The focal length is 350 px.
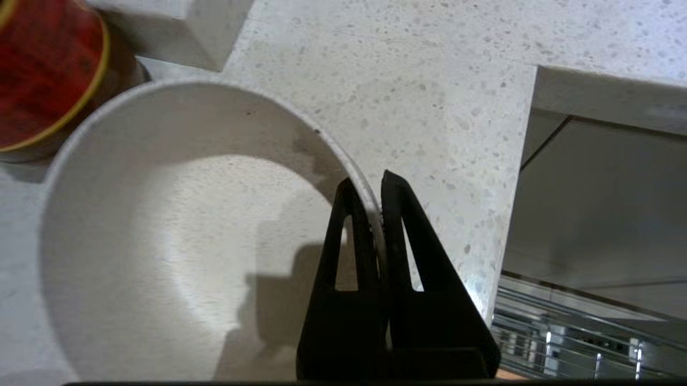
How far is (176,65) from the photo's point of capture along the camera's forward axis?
22.9cm

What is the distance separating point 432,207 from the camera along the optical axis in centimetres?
17.7

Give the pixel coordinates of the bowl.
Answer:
(177, 241)
